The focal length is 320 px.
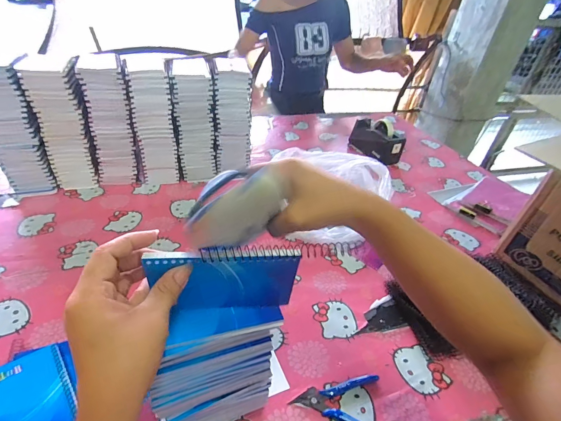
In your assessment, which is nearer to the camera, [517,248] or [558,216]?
[558,216]

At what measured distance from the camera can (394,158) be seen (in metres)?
1.09

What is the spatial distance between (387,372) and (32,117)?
2.901 ft

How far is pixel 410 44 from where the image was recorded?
2024 millimetres

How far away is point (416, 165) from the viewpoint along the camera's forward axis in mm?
1126

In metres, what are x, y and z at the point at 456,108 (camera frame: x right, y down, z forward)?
(1.086, -0.627, 2.045)

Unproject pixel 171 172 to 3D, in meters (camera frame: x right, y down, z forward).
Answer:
(-0.297, -0.101, 0.860)

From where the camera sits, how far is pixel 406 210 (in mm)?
854

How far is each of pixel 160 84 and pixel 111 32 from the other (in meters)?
1.15

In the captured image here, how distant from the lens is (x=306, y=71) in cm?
146.7

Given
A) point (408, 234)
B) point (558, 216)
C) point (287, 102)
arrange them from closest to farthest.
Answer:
point (408, 234) < point (558, 216) < point (287, 102)

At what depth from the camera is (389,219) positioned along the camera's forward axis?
0.951ft

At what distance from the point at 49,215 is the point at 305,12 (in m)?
1.26

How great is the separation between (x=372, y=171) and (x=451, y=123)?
5.160ft

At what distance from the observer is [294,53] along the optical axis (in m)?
1.42

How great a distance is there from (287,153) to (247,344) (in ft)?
2.12

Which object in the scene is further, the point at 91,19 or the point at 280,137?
the point at 91,19

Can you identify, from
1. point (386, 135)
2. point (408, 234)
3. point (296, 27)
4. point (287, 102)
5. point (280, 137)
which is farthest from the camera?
point (287, 102)

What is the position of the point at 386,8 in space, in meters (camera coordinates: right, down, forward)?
(0.626, -1.186, 1.972)

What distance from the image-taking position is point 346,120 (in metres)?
1.57

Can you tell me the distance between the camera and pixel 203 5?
1661 millimetres

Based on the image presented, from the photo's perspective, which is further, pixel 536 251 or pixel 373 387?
pixel 536 251

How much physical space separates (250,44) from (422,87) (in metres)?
1.52
